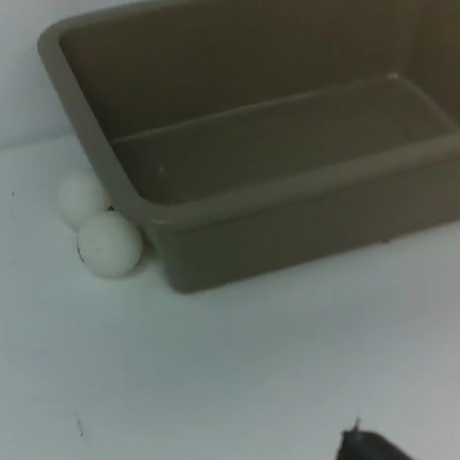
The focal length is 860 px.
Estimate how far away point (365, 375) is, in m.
0.456
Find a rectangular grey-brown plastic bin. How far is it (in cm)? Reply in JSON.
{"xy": [320, 108], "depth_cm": 63.3}
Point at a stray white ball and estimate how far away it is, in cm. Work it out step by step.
Position in the image: (107, 237)
Edge pixels: (85, 221), (132, 268)
Span in pixels = sqrt((132 - 85)^2 + (268 - 221)^2) = 66 px
Actual span ≈ 3.9 cm
Depth = focal length * actual span / span in pixels = 860 * 3.9 / 66 = 50.8 cm
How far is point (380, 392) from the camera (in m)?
0.447
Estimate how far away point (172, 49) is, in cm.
58.5
